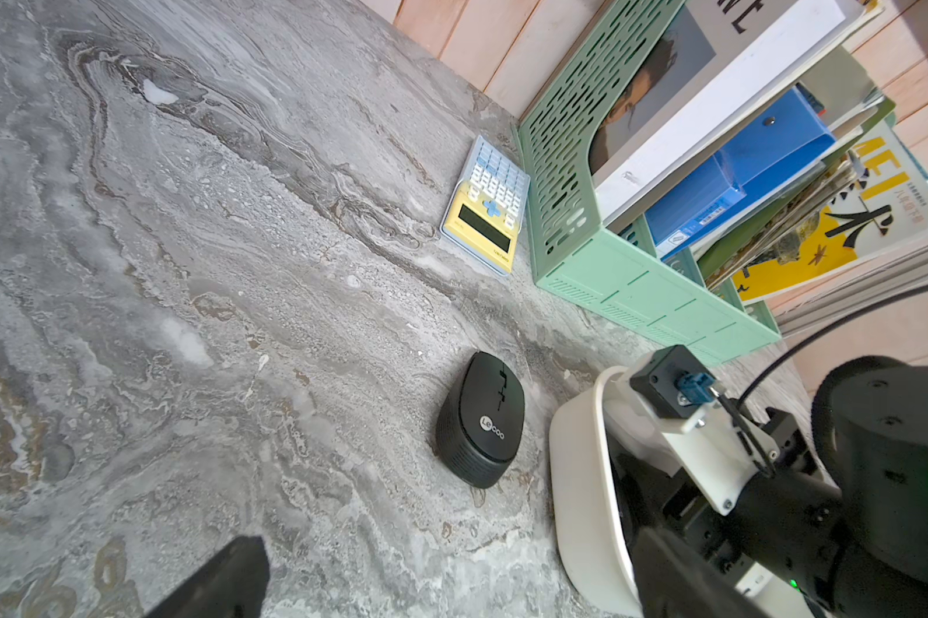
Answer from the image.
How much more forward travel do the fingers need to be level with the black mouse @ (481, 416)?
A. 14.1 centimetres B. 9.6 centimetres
A

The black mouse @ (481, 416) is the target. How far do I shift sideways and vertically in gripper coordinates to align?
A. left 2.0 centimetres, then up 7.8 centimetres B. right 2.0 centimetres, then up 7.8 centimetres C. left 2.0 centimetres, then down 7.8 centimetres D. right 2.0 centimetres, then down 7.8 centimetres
D

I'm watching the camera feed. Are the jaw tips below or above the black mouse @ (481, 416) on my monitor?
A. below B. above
A

